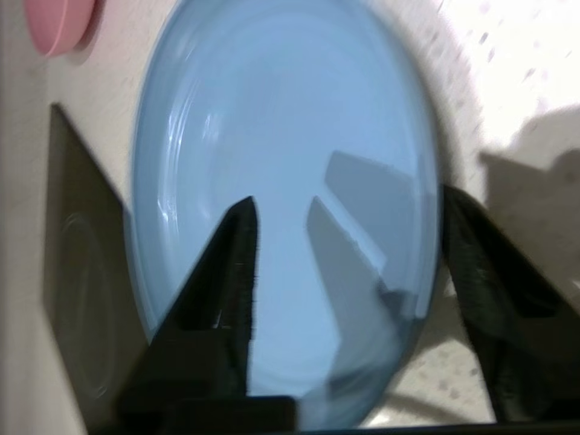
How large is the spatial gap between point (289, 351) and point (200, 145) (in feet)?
0.428

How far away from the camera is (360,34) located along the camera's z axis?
0.147 m

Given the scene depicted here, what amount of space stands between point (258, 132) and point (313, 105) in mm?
40

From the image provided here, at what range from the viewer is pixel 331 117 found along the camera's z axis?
171 mm

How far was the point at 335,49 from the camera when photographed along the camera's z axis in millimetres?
161

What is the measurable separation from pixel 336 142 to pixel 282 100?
4.1cm

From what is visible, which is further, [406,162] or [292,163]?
[292,163]

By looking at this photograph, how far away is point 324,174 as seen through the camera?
7.11 inches

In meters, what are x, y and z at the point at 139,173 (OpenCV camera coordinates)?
(-0.092, -0.027, 0.252)

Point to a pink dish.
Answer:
[58,24]

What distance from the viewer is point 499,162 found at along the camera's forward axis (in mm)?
124

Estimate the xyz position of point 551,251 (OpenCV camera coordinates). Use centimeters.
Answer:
(8.0, 1.0, 11.4)

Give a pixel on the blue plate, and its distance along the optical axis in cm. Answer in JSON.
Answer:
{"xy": [284, 151], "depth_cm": 19.8}

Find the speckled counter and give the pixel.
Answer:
[568, 199]

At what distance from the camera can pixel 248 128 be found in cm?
21.4

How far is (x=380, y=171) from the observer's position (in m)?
0.148

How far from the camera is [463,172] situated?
133 mm

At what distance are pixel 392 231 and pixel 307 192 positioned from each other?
0.181 feet

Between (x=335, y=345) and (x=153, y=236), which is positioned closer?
(x=335, y=345)
